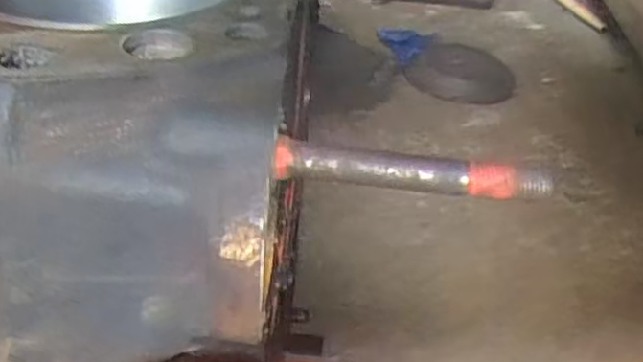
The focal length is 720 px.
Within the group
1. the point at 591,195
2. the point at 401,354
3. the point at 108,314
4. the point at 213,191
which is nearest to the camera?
the point at 213,191

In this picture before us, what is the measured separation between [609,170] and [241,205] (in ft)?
2.13

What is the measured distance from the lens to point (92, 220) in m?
0.19

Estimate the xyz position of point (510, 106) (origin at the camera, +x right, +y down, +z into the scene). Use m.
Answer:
(0.219, -0.086, 0.838)

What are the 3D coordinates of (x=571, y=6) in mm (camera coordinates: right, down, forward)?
(391, -273, 1129)

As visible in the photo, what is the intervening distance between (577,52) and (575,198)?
0.36m

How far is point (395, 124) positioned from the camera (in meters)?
0.81

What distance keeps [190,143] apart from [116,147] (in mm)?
21

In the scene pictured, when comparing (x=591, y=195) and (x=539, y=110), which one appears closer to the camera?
(x=591, y=195)

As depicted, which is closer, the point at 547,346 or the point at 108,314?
the point at 108,314

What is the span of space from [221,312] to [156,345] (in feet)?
0.09

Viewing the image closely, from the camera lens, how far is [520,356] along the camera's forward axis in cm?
53.3

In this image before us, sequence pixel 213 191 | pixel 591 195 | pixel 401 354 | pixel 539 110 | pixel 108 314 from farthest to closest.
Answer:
1. pixel 539 110
2. pixel 591 195
3. pixel 401 354
4. pixel 108 314
5. pixel 213 191

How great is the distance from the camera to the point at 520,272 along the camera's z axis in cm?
60.9

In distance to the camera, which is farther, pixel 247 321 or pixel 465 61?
pixel 465 61

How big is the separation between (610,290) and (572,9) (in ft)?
2.14

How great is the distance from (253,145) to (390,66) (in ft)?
2.27

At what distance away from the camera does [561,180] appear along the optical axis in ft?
2.38

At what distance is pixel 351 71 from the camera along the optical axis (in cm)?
82.1

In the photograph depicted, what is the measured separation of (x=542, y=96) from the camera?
34.53 inches

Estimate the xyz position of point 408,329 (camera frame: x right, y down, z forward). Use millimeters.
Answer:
(65, 111, 541)

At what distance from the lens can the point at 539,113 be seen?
833mm

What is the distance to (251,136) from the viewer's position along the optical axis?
0.607 feet
